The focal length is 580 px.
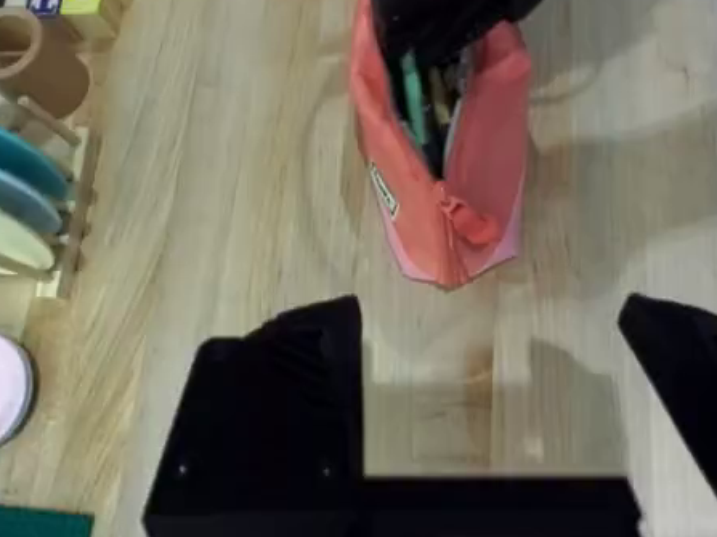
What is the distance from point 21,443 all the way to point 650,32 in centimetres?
50.9

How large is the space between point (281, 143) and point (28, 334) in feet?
0.72

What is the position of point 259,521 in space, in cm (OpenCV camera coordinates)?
(-1.9, 4.9, 11.2)

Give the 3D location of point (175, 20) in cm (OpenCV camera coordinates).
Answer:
(-14.3, -19.5, 45.9)

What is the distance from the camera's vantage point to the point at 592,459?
34.1cm

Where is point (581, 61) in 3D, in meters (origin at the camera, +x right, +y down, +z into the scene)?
(0.155, -0.144, 0.407)

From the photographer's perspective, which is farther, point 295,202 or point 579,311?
point 295,202

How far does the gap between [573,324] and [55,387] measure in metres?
0.34

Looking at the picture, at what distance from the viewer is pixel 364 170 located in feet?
1.33

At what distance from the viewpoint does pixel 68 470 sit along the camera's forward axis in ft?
1.24

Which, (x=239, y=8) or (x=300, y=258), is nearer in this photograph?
(x=300, y=258)

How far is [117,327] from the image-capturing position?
39.8cm

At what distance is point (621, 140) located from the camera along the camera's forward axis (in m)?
0.39

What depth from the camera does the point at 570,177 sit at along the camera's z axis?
15.21 inches

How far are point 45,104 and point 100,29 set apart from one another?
0.242 ft

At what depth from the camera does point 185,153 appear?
42.7 cm

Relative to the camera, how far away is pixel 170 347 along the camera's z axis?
390mm

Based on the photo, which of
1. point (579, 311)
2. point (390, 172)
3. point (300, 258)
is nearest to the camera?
point (390, 172)

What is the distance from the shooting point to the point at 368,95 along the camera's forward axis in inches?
12.78

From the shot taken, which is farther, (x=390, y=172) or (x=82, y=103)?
(x=82, y=103)

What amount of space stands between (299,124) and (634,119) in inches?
9.04

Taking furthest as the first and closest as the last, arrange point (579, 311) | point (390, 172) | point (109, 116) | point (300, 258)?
point (109, 116), point (300, 258), point (579, 311), point (390, 172)

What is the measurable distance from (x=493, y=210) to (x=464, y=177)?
0.04 meters
